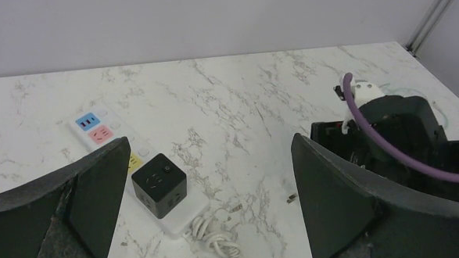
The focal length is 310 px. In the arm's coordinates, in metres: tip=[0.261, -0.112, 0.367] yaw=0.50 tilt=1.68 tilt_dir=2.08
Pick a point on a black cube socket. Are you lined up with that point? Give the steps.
Black cube socket: pixel (159, 184)
Where the gripper would land if lowered straight down: below the picture
Offset right in the picture ≈ -0.055 m
Offset up in the picture ≈ 0.137 m
Picture right, in the arm's axes = (cos(yaw), sin(yaw)) = (cos(0.50), sin(0.50)) = (0.878, 0.479)
Picture up, in the arm's axes = (-sin(yaw), cos(yaw)) = (-0.479, 0.878)
Move = offset right × picture right + offset up × picture up = -0.055 × (0.878, 0.479) + 0.137 × (-0.479, 0.878) = (-0.114, 0.094) m
Goal = tip + move = (0.261, -0.112) + (-0.114, 0.094) = (0.147, -0.018) m
Length of the move = √((-0.114)² + 0.094²) = 0.148 m
Lined up (within 0.02 m)? 0.148 ≥ 0.02, so no
